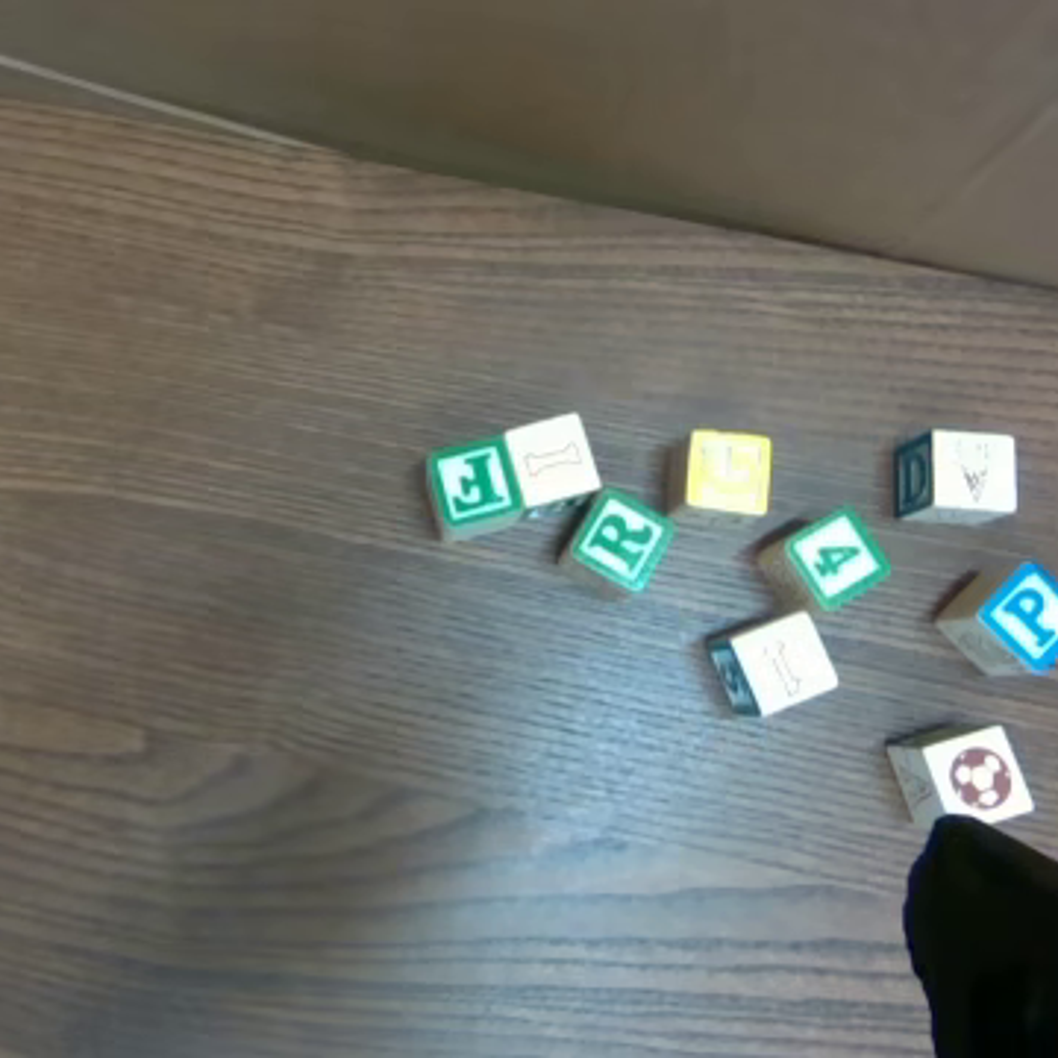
> For this image, determine the depth of the yellow cube at pixel (721, 459). Report lengths in mm. A rough figure will do. Number only.
356
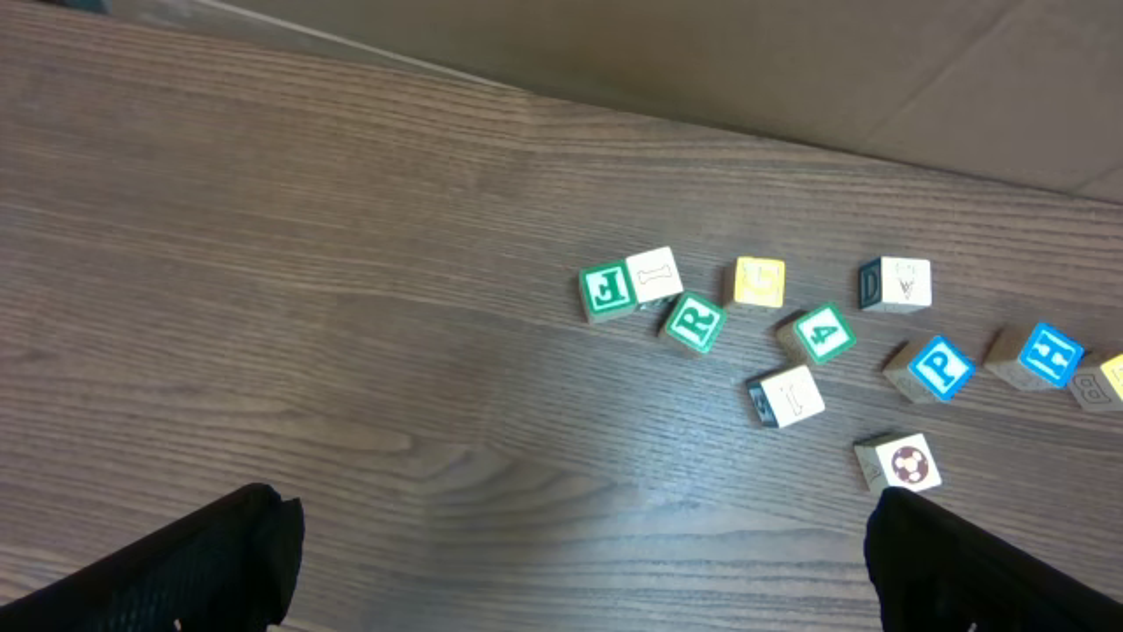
> For this image, determine the depth of the yellow cube at pixel (755, 274). Report lengths in mm. A rough figure will do. Number only.
356
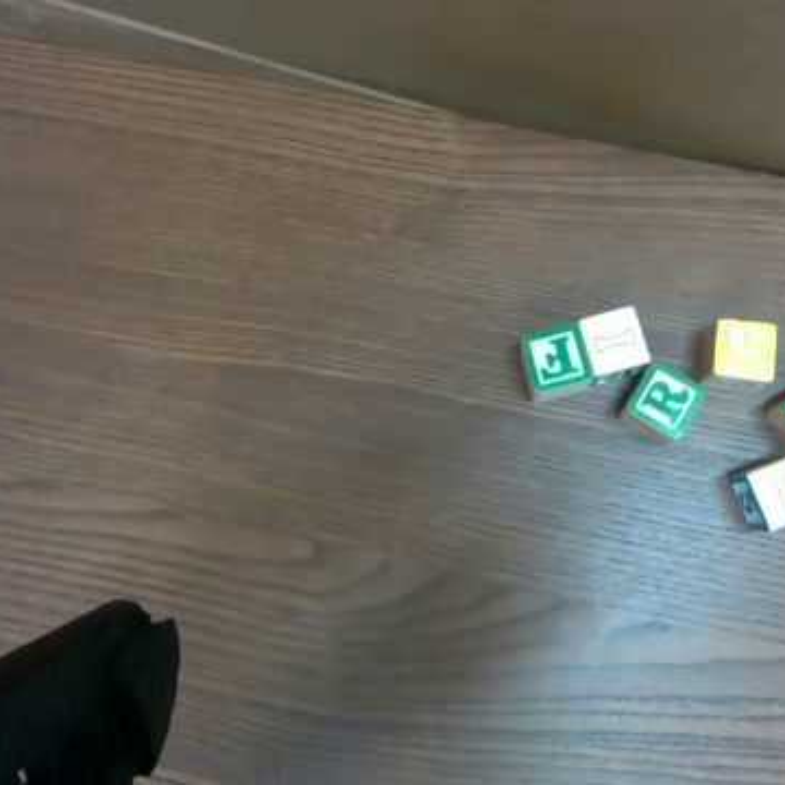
> For this image, determine the depth of the yellow cube at pixel (740, 341). Report lengths in mm. A rough figure will do. Number only.
356
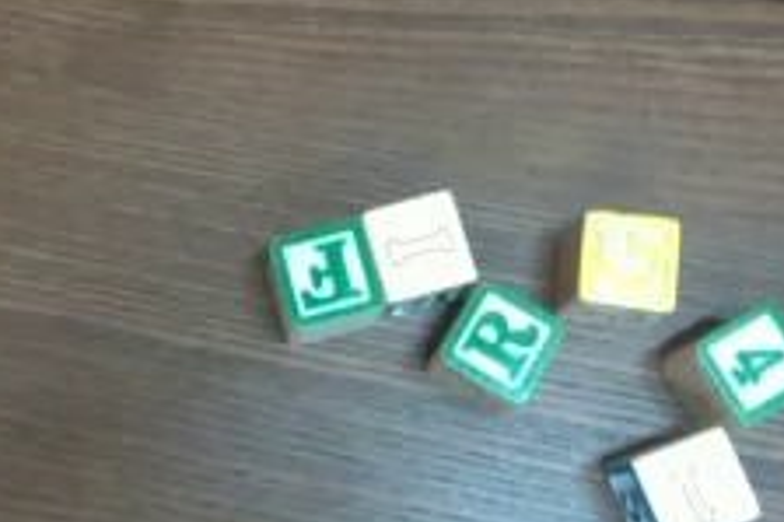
> For this image, determine the depth of the yellow cube at pixel (621, 246). Report lengths in mm. A rough figure will do. Number only.
356
